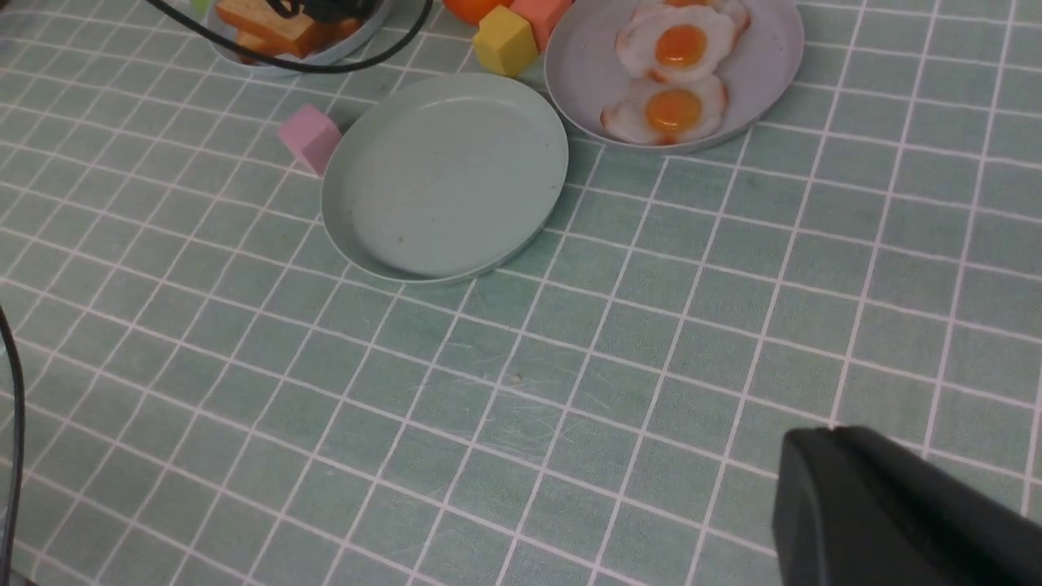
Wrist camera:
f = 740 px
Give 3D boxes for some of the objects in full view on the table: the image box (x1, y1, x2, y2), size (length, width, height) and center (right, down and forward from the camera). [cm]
light blue plate: [322, 73, 568, 282]; [17.9, 17.7, 1.8]; [-5.6, -8.9, 56.2] cm

